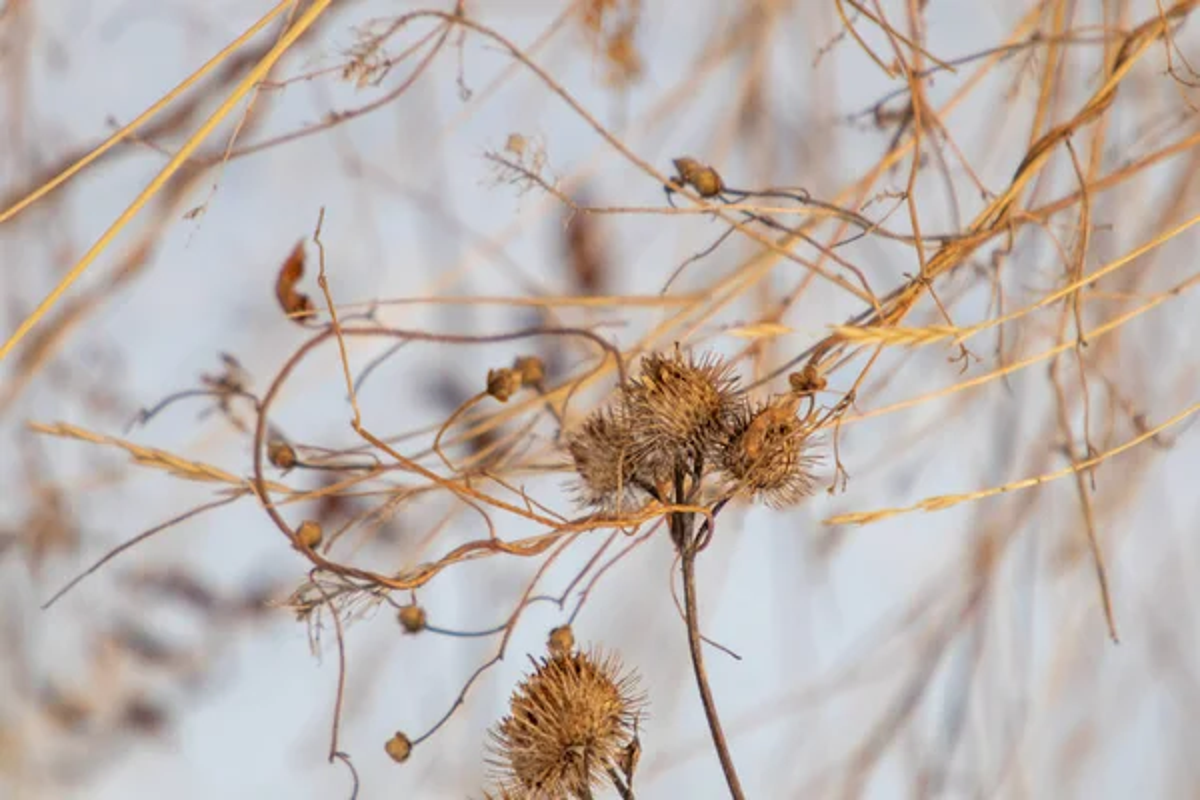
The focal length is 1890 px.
> Check whether the dried seed pod near 679,413 measures more than 0.4 inches from side to side. Answer yes or no.
Yes.
> So how far away from us is the dry plant stem near 705,675 in this picture in inches?
~12.1 inches.
> In this picture, how far from the camera is the dried seed pod near 679,413 in inches?
~12.9 inches.
